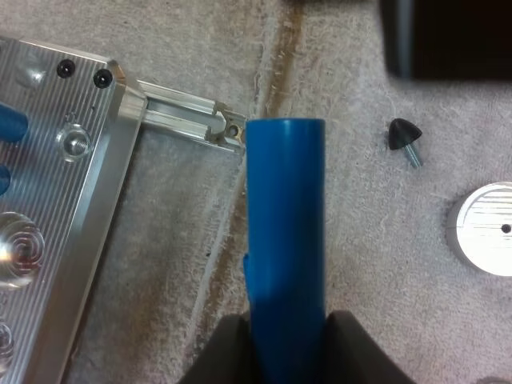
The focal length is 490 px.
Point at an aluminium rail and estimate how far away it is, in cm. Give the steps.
Position in the image: (188, 116)
Opposite edges: (183, 136), (195, 96)
Size in pixels = √((195 − 183)² + (136 − 96)²) = 42 px
Actual size ≈ 2.5 cm
Depth = focal length × actual size ÷ size in pixels = 490 × 2.5 ÷ 42 = 29.2 cm
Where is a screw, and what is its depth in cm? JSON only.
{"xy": [404, 138], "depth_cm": 28.0}
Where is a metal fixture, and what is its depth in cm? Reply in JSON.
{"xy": [56, 201], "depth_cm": 25.8}
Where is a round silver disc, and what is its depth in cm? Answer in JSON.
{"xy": [484, 241], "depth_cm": 25.8}
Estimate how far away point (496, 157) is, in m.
0.287
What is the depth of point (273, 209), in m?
0.090
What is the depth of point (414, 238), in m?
0.289
